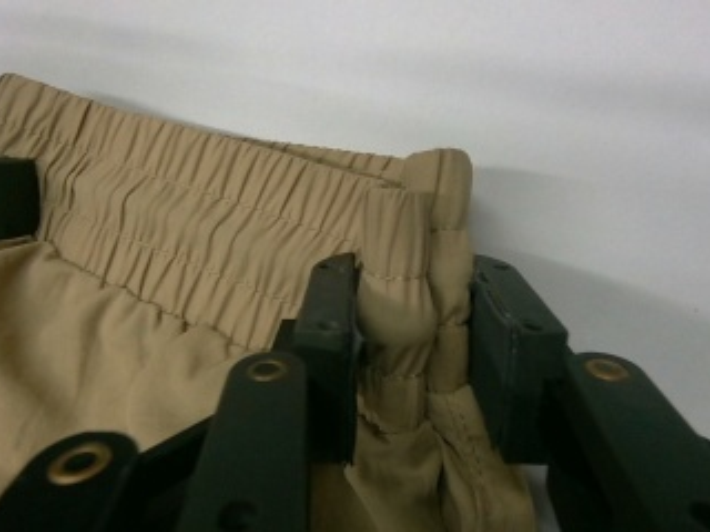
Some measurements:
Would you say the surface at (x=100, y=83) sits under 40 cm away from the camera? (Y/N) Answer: Y
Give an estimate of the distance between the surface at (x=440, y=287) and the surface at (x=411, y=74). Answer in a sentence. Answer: From the surface at (x=440, y=287) to the surface at (x=411, y=74) it is 7.8 cm.
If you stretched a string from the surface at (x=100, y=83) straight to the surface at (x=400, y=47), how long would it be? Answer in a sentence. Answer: distance from the surface at (x=100, y=83) to the surface at (x=400, y=47) is roughly 12.2 cm
